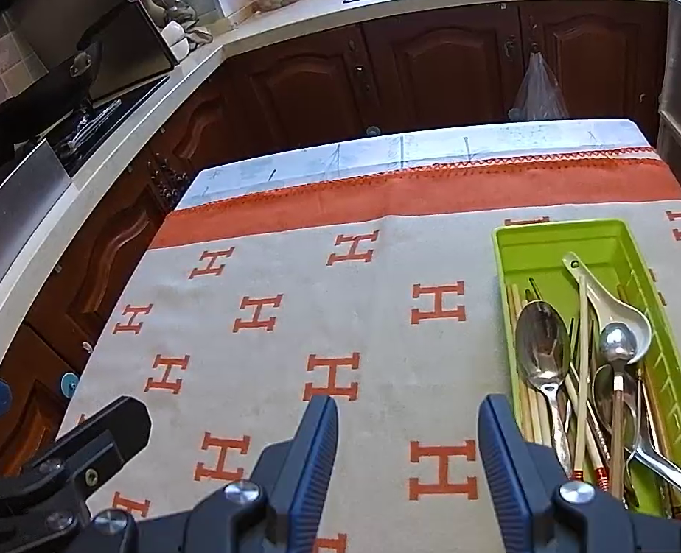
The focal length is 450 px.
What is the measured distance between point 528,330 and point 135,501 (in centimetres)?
34.7

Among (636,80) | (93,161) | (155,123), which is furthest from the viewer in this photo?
(636,80)

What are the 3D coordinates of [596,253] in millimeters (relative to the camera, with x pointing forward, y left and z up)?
(345, -220, 21)

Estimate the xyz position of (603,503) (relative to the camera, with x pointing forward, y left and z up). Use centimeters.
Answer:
(6.7, -4.8, -4.4)

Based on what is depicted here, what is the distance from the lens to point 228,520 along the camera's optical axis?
0.240ft

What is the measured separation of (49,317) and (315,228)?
0.396 m

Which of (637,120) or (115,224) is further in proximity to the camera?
(637,120)

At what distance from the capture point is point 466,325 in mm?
353

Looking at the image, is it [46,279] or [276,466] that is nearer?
[276,466]

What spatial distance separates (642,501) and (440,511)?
0.437 feet

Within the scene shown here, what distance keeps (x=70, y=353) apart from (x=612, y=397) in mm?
655

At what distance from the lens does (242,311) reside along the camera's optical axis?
0.442 meters

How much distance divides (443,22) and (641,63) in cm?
50.8

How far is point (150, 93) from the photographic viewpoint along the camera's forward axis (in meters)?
0.847

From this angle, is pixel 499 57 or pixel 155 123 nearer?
pixel 155 123

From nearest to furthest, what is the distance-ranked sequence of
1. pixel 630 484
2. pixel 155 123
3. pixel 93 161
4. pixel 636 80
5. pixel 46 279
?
pixel 630 484, pixel 46 279, pixel 93 161, pixel 155 123, pixel 636 80

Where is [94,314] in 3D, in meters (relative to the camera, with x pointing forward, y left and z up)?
(0.626, 0.385, -0.055)

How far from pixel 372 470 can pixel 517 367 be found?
12.4 cm

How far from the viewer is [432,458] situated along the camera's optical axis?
286 millimetres

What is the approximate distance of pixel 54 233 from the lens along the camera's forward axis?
0.533 metres

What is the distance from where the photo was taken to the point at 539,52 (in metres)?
0.896

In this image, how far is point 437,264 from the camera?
1.344ft

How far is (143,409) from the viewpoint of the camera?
14.1cm
